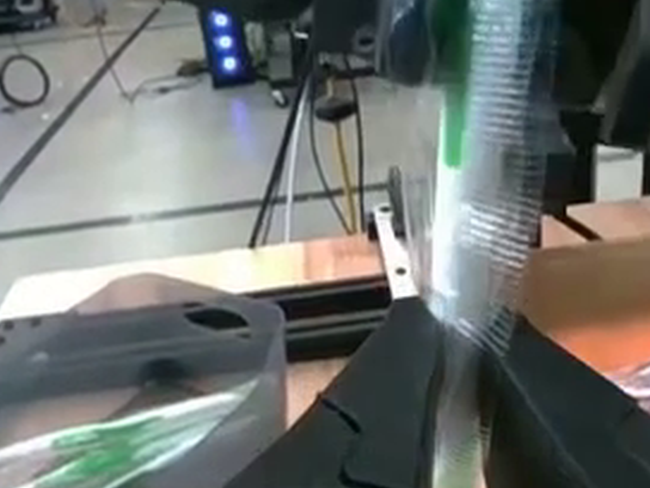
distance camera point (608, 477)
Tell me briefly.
From the lens, point (608, 477) is about 6.1 centimeters away.
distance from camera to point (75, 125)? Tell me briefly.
Point (75, 125) lies at roughly 395.0 centimeters from the camera.
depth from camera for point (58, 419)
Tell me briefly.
The image puts point (58, 419) at a depth of 52.7 centimeters.
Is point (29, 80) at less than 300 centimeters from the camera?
no
